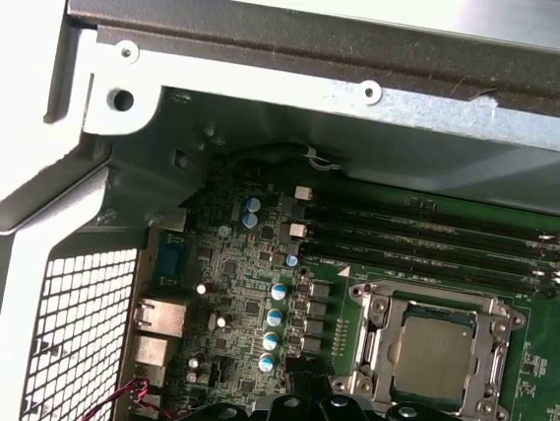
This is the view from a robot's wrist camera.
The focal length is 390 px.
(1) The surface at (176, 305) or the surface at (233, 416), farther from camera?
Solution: the surface at (176, 305)
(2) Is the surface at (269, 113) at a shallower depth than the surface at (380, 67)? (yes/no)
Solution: no
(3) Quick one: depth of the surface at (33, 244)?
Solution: 4 in
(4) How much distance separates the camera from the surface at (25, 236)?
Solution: 4 in
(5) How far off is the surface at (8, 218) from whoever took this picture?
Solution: 4 in
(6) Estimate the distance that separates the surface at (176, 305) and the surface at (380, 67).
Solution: 6 in
